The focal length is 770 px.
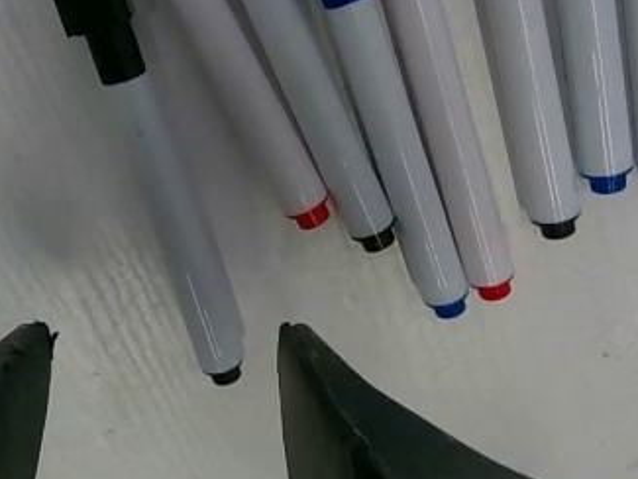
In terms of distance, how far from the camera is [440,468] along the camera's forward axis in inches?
3.42

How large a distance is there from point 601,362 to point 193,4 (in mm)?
124

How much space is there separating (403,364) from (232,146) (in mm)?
65

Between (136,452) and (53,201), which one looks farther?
(136,452)

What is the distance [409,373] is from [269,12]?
0.089 m

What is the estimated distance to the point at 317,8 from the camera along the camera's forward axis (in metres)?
0.146

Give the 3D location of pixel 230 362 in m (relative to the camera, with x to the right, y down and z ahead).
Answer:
(-0.020, 0.027, 0.170)

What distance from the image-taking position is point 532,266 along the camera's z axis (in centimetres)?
17.5

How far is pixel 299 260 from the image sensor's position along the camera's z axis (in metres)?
0.167

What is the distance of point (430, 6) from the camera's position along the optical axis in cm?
14.4

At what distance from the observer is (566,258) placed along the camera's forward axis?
17.6 cm

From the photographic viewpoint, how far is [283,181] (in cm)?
15.3

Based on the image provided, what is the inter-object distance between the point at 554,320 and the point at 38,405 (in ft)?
0.377

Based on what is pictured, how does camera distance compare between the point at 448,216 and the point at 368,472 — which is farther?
the point at 448,216

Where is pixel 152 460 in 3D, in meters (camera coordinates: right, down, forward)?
(-0.040, 0.053, 0.182)

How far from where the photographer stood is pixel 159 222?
158 mm

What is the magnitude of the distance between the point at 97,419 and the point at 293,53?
0.096 meters

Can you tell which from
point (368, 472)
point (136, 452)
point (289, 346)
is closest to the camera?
point (368, 472)

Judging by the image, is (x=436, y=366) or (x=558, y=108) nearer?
(x=558, y=108)

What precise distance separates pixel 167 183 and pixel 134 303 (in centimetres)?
2.9

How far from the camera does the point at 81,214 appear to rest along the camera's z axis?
0.156m

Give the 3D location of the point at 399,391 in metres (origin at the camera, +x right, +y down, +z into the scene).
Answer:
(0.018, 0.035, 0.184)

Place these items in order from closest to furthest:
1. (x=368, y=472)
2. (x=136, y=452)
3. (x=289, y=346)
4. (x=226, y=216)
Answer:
1. (x=368, y=472)
2. (x=289, y=346)
3. (x=226, y=216)
4. (x=136, y=452)
